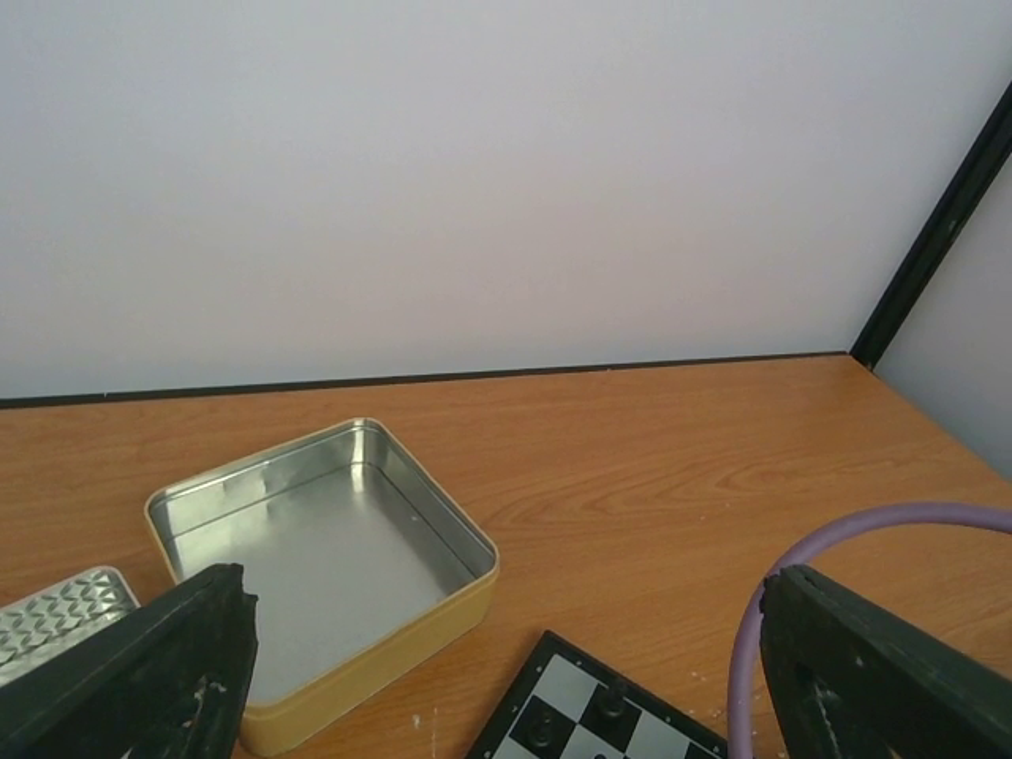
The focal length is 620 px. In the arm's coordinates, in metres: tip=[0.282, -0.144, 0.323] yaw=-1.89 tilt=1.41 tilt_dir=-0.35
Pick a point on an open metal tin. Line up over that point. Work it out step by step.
Open metal tin: at (318, 554)
Where the gripper would land: below the image
Error right in the image: about -0.094 m
Error up in the image: about 0.252 m
Image right, in the arm's axes = (cos(yaw), sin(yaw)) = (cos(-1.89), sin(-1.89)) = (-0.314, -0.949)
Image up, in the arm's axes = (-sin(yaw), cos(yaw)) = (0.949, -0.314)
Move = error right * image right + error up * image up = -0.094 * (-0.314, -0.949) + 0.252 * (0.949, -0.314) = (0.269, 0.010) m
Goal = tip + move = (0.282, -0.144) + (0.269, 0.010) = (0.551, -0.134) m
Length of the move = sqrt(0.269^2 + 0.010^2) = 0.269 m
Already lined up (within 0.02 m)? 0.269 >= 0.02, so no
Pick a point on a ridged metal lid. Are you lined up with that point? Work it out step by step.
Ridged metal lid: at (64, 619)
Where the gripper would land: below the image
Error right in the image: about -0.230 m
Error up in the image: about 0.169 m
Image right, in the arm's axes = (cos(yaw), sin(yaw)) = (cos(-1.89), sin(-1.89)) = (-0.314, -0.949)
Image up, in the arm's axes = (-sin(yaw), cos(yaw)) = (0.949, -0.314)
Move = error right * image right + error up * image up = -0.230 * (-0.314, -0.949) + 0.169 * (0.949, -0.314) = (0.233, 0.165) m
Goal = tip + move = (0.282, -0.144) + (0.233, 0.165) = (0.515, 0.021) m
Length of the move = sqrt(0.233^2 + 0.165^2) = 0.286 m
Lined up (within 0.02 m)? 0.286 >= 0.02, so no
